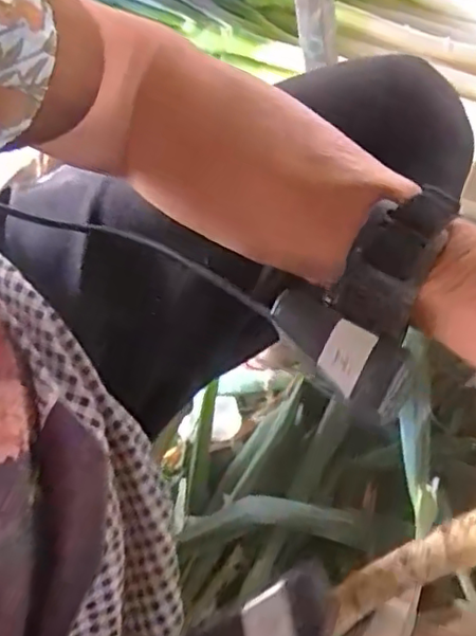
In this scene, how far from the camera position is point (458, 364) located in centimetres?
63.7

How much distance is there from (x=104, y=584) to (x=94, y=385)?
0.343 ft

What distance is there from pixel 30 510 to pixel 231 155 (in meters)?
0.196

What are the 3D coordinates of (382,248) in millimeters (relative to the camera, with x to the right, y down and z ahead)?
(63, -30, 270)

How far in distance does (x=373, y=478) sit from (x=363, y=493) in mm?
17

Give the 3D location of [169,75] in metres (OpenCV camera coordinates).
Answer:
(-0.032, -0.116, 0.301)

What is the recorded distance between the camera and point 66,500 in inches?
13.61

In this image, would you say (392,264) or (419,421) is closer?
(392,264)

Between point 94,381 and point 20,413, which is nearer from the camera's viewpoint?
point 20,413

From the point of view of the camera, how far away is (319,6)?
1.552 ft

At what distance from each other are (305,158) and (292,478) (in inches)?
17.24

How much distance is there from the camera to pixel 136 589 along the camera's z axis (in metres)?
0.420

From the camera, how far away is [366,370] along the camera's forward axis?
273 mm

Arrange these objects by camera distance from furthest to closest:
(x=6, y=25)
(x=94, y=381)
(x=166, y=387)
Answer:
1. (x=166, y=387)
2. (x=94, y=381)
3. (x=6, y=25)

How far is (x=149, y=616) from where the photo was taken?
421mm

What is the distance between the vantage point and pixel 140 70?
30.3cm

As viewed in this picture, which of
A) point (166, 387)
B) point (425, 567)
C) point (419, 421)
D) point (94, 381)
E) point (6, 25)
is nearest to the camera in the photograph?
point (6, 25)

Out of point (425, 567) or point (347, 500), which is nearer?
point (425, 567)

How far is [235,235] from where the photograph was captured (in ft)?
1.049

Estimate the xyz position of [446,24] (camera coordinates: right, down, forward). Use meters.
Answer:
(0.222, -0.313, 0.625)

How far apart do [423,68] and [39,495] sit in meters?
0.302

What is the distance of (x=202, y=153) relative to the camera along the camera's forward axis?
308 mm

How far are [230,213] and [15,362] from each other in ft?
0.458
